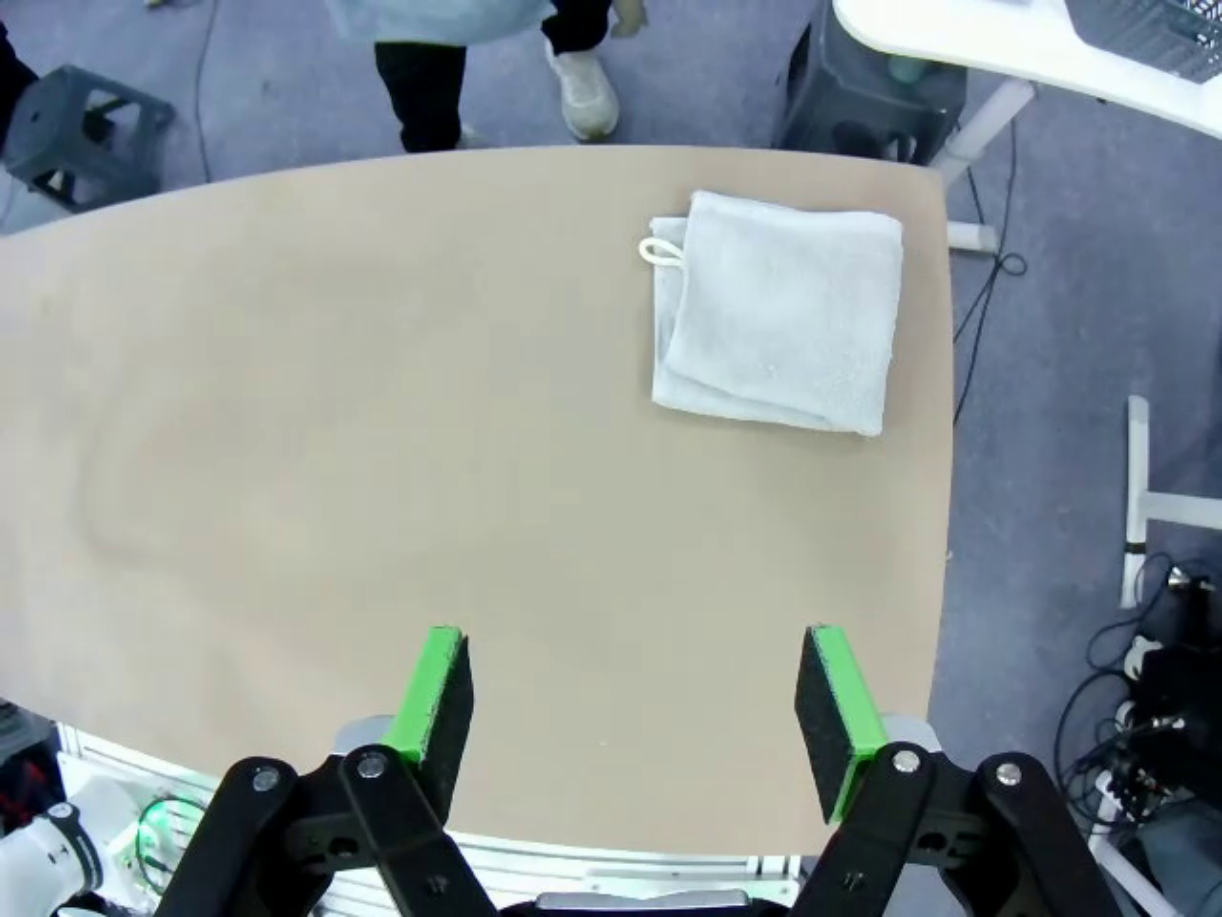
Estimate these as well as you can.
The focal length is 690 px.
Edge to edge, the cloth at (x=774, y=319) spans 187 millimeters.
